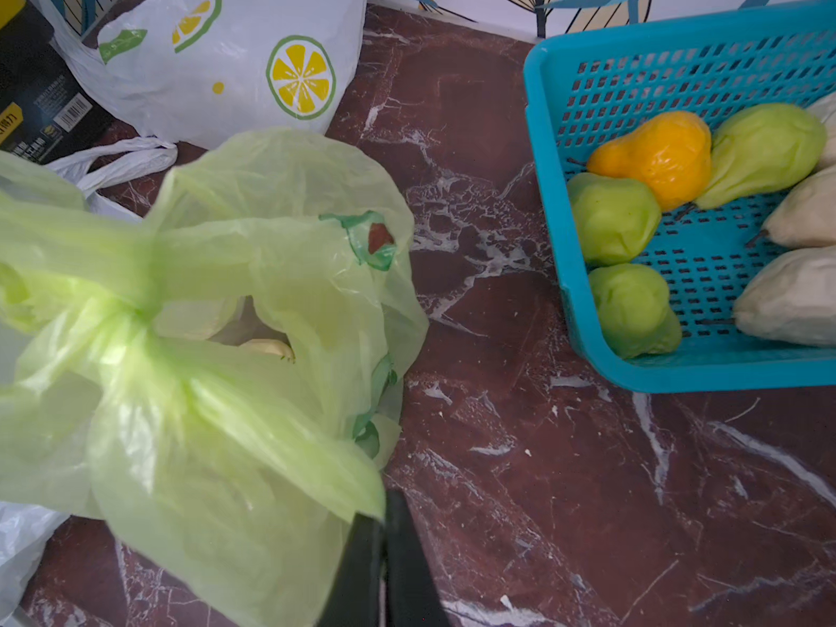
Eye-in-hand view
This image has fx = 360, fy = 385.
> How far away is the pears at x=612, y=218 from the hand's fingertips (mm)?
283 millimeters
